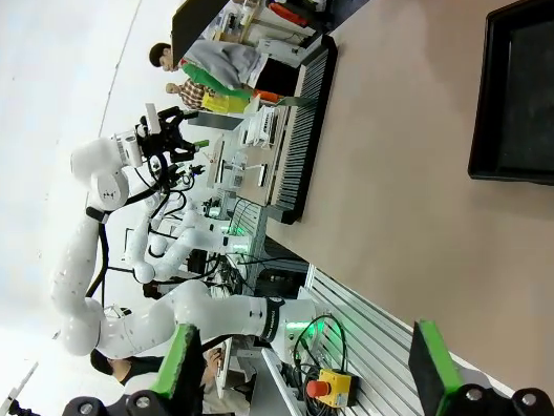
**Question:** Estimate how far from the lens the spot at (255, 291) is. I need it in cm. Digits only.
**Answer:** 214.8

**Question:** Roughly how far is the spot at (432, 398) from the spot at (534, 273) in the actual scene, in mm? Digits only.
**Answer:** 240

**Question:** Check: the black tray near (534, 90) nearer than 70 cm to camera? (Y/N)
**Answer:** Y

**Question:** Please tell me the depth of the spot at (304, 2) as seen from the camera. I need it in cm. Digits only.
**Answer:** 343.3

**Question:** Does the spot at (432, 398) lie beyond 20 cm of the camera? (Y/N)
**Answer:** N

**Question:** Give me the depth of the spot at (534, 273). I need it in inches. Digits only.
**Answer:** 10.5

